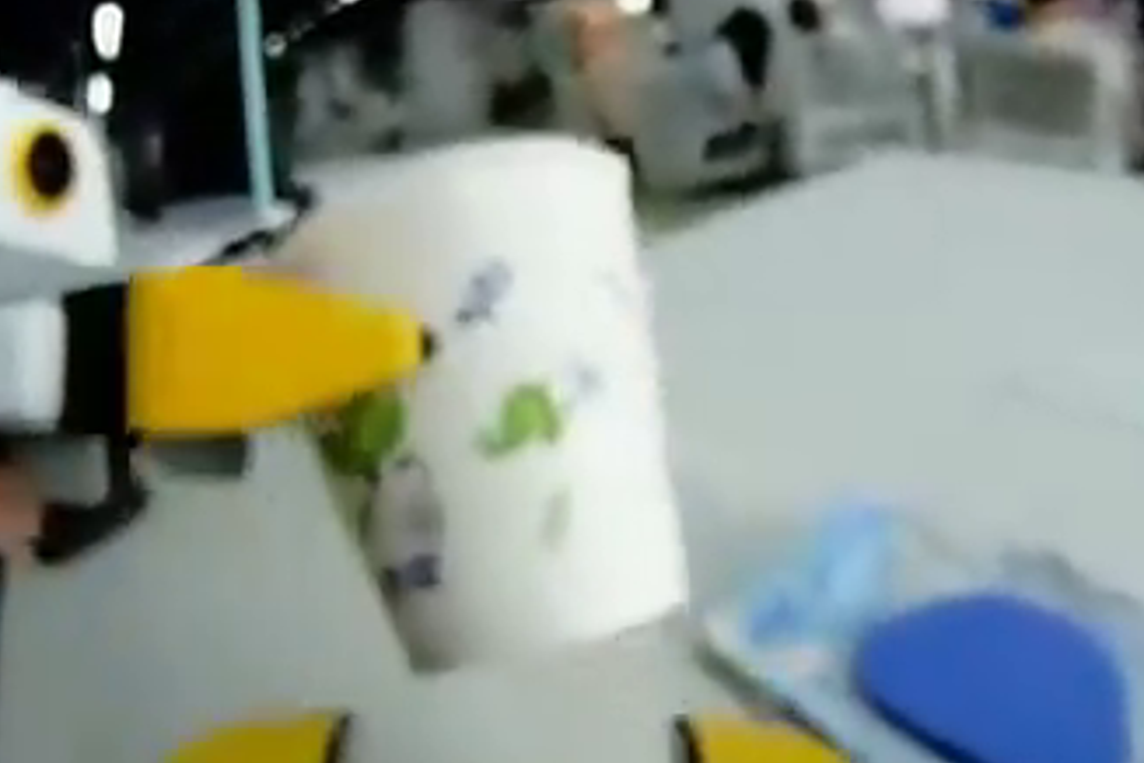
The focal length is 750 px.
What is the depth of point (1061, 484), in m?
0.28
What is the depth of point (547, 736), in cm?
24.8
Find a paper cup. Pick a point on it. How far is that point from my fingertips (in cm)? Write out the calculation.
Where the fingertips would meet: at (558, 695), depth ≈ 12.8 cm
Paper cup: at (502, 481), depth ≈ 12.0 cm
Forward = object depth - fingertip depth = 12.0 - 12.8 = -0.8 cm
Right of the fingertips ≈ -1.0 cm
Down from the fingertips ≈ -4.1 cm
Straight-line distance = sqrt(forward^2 + right^2 + down^2) = sqrt((-0.8)^2 + (-1.0)^2 + (-4.1)^2) = 4.3 cm
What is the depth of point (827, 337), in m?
0.48
